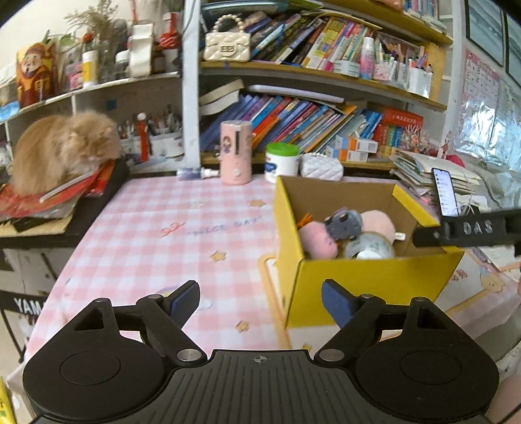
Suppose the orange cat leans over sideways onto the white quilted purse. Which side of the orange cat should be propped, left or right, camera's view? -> Right.
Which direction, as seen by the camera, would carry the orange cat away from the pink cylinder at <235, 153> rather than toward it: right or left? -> Left.
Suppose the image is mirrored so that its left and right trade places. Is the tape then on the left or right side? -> Left.
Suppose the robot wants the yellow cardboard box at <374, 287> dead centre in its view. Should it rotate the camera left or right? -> Right.
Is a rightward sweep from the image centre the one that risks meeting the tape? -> Yes.
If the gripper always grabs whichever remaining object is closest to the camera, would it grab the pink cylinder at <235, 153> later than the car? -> Yes.
